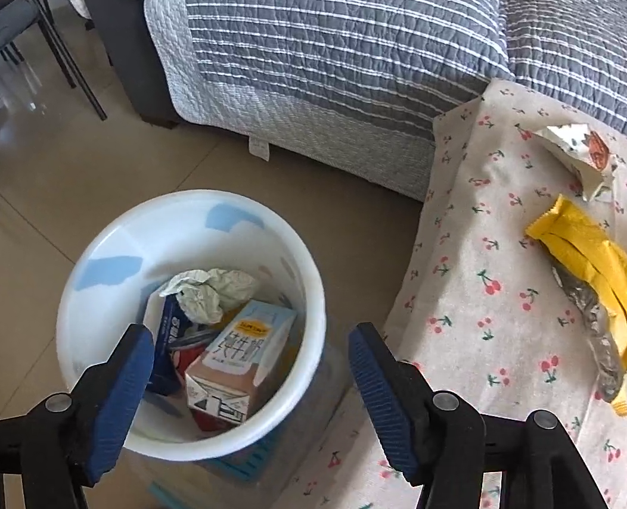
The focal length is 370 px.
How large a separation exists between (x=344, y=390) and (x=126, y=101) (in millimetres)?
963

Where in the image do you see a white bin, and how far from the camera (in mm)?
(106, 246), 244 mm

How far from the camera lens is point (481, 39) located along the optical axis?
311mm

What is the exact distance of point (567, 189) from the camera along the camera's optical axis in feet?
0.783

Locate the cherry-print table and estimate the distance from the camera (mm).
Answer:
[487,292], 208 mm

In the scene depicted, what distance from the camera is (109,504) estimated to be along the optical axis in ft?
1.260

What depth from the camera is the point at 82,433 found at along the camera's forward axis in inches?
2.35

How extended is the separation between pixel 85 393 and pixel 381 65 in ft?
1.378

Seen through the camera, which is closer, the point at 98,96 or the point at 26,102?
the point at 98,96

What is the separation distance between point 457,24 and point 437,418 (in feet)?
1.270

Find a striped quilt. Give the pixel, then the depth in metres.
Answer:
[338, 14], 0.359 metres

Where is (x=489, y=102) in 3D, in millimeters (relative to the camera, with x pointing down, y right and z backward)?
(-133, 165, -288)

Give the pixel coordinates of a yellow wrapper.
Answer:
(598, 264)

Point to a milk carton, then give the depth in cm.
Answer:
(242, 362), 24.2 cm

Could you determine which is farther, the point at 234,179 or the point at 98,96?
the point at 98,96

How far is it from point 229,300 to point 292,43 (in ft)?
1.076

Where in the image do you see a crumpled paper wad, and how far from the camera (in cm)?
[211,290], 29.9 cm

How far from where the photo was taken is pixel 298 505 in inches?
9.34

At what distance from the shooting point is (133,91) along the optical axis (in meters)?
0.708

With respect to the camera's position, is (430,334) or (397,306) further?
(397,306)

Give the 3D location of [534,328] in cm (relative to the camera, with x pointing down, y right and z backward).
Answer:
(4.5, 13.4, -19.0)

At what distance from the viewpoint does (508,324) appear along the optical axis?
19.5 centimetres

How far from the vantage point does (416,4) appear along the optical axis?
322mm
